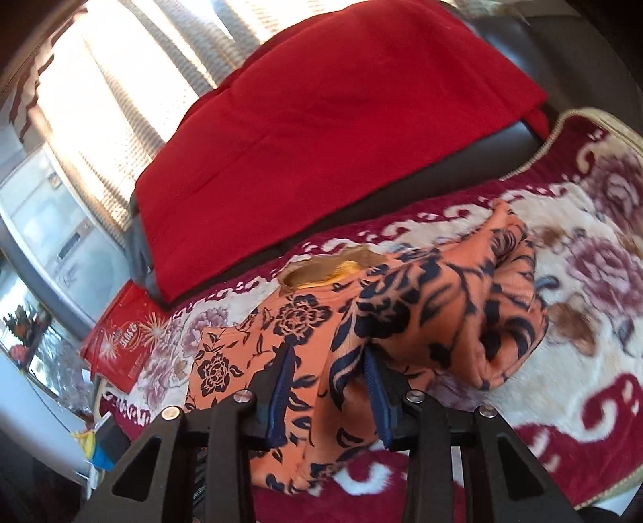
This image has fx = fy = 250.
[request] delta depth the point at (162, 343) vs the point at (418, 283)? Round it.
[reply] ~0.47 metres
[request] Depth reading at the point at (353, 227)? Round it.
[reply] ~0.45 metres
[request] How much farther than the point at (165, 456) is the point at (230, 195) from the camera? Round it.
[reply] ~0.52 metres
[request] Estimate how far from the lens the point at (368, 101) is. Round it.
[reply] ~0.40 metres
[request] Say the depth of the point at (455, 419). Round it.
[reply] ~0.07 metres
